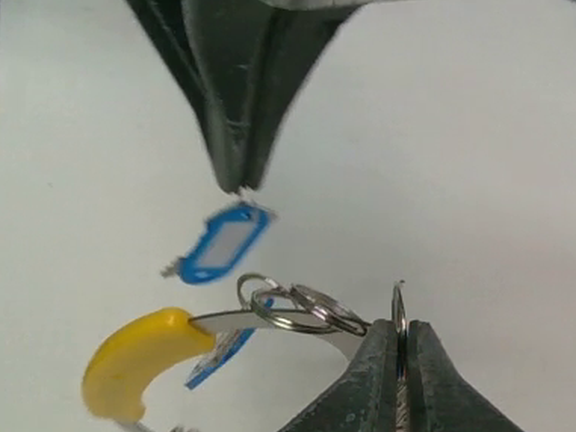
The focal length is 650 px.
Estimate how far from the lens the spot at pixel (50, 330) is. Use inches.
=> About 13.1 in
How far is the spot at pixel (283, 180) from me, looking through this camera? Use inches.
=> About 17.3 in
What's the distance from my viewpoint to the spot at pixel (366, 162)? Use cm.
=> About 48.0 cm
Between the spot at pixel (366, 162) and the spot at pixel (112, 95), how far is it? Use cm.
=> About 17.4 cm
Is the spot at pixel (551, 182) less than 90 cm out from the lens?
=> Yes
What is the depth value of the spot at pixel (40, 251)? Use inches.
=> About 13.9 in
